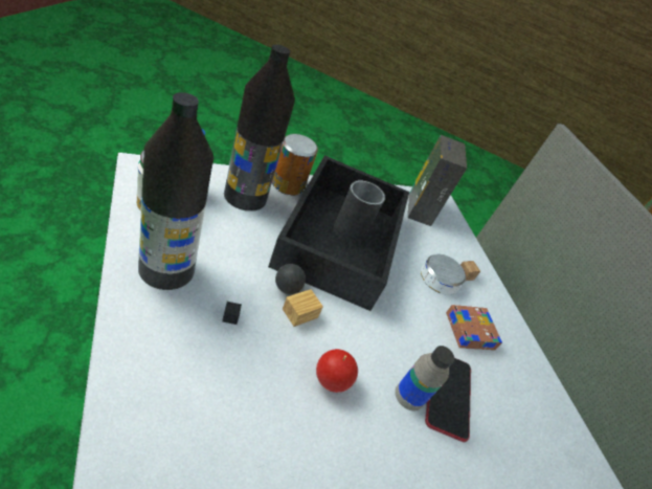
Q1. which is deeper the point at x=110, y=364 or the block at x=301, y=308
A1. The block at x=301, y=308.

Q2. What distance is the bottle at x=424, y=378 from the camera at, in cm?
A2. 67.5 centimeters.

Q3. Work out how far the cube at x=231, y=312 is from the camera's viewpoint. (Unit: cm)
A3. 72.7 centimeters.

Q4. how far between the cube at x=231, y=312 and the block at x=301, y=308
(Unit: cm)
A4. 11.2 centimeters.

